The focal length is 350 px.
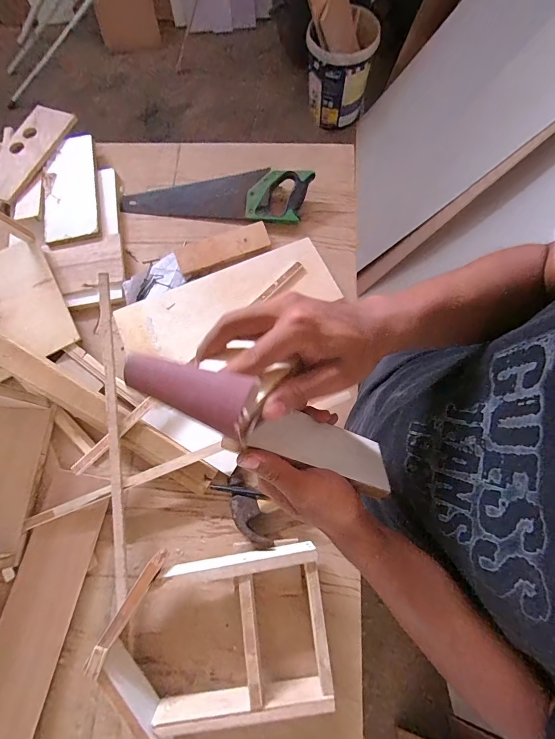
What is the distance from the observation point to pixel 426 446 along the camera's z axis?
1.183ft

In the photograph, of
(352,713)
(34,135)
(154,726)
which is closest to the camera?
(154,726)

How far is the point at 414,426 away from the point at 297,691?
1.504ft

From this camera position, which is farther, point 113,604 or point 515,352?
point 113,604

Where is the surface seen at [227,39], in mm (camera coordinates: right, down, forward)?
(-288, -1905, 2036)

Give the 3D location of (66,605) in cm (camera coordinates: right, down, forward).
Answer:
(-36.7, 41.0, 61.1)

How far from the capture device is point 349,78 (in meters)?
1.597

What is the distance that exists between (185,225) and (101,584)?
0.746m

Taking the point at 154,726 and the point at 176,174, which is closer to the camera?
the point at 154,726

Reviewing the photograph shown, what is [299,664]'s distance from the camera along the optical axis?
59.1 centimetres

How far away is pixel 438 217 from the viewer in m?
1.199

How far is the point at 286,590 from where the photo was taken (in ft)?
1.982

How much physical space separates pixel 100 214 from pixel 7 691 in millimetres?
912

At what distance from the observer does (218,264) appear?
2.535ft

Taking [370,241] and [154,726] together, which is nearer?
[154,726]

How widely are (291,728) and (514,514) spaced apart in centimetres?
57.3

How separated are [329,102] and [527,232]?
1.173 m

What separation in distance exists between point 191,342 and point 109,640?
489 mm

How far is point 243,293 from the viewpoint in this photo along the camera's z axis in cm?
73.1

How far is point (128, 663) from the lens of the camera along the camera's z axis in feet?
1.805

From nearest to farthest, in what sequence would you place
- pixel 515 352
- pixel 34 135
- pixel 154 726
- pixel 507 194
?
pixel 515 352, pixel 154 726, pixel 34 135, pixel 507 194

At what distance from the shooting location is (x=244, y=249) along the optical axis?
2.553ft

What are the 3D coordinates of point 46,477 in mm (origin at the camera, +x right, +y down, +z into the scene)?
(-426, 200, 650)
